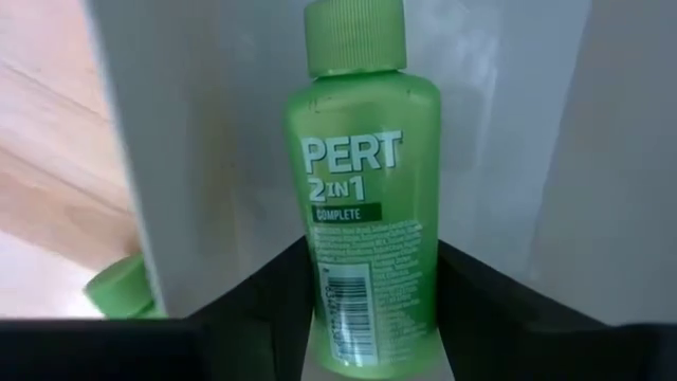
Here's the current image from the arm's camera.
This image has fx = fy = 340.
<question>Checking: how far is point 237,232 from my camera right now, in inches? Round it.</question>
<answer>I'd estimate 5 inches.</answer>
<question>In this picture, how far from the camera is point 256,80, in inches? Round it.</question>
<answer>I'd say 5 inches.</answer>
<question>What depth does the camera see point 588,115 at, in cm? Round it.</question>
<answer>About 13 centimetres from the camera.</answer>
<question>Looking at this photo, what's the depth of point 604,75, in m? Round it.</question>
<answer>Close to 0.12 metres.</answer>
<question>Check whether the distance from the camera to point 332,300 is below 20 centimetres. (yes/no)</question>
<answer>yes</answer>
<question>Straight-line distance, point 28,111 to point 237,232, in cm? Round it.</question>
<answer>Approximately 8 centimetres.</answer>
